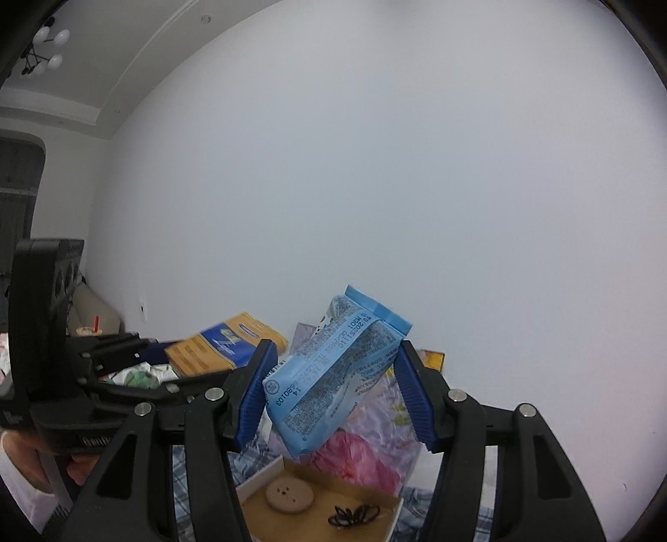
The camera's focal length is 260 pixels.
Operator: Is it more than 80 centimeters from the camera to the spot at pixel (254, 252)? Answer yes or no.
Robot: No.
Operator: What's the z-distance of the spot at pixel (442, 177) from the camera? Round it. Tell me briefly.
Robot: That's 44 centimeters.
Operator: The spot at pixel (511, 131) closer than 73 centimeters to the lens? Answer yes or no.
Robot: Yes.
Operator: The spot at pixel (342, 388) and the spot at pixel (333, 225): which of them is farther from the lens? Tell me briefly.
Robot: The spot at pixel (333, 225) is the more distant one.
Operator: The spot at pixel (294, 444) and the spot at pixel (359, 479): which of them is farther from the lens? Tell me briefly.
Robot: The spot at pixel (359, 479).
Operator: Work out how far the spot at pixel (254, 252) is from the spot at pixel (342, 388). Round it. Tell me briefly.
Robot: About 57 centimeters apart.
Operator: Next, the distance between the spot at pixel (511, 131) and the spot at pixel (359, 479). Round it. Tell me briefly.
Robot: That's roughly 76 centimeters.
